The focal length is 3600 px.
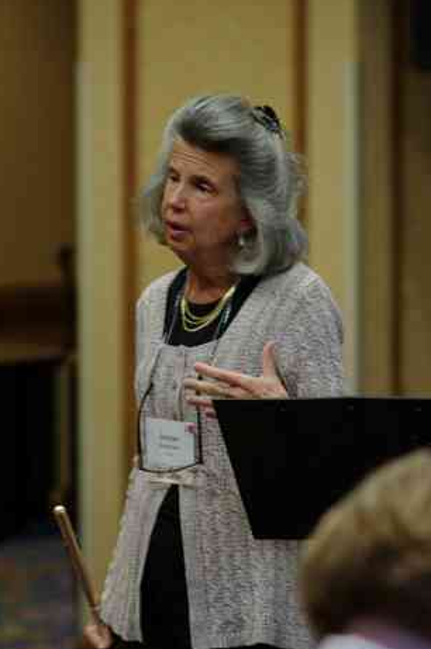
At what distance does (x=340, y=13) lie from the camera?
31.6 ft

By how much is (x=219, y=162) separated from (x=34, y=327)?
38.8 ft

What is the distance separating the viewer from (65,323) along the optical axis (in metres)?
16.9

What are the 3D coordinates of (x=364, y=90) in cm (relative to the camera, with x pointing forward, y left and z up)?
(1155, -48, 75)

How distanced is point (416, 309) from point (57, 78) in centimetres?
519

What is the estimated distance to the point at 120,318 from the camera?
32.4 feet

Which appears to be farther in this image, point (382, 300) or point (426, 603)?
point (382, 300)

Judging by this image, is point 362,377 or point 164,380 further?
point 362,377

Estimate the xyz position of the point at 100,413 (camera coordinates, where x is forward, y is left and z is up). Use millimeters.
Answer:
(9946, 317, -245)

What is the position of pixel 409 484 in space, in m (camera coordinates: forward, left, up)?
(2.39, -0.13, -0.11)

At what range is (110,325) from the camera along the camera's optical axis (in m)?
9.88

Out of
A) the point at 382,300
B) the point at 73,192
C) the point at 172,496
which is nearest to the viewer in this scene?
the point at 172,496

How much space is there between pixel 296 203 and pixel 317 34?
442cm

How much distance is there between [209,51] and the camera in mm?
9734

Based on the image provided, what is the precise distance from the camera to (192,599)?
16.6 feet

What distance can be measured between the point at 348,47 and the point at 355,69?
0.21ft

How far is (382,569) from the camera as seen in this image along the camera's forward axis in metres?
2.34

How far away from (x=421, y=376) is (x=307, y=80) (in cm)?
232

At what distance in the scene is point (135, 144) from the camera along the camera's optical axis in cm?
980

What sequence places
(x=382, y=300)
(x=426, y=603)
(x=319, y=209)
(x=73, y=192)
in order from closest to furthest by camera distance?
1. (x=426, y=603)
2. (x=319, y=209)
3. (x=382, y=300)
4. (x=73, y=192)

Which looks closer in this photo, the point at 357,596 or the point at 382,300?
the point at 357,596

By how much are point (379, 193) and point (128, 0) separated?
83.4 inches

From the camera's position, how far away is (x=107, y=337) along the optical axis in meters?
9.89
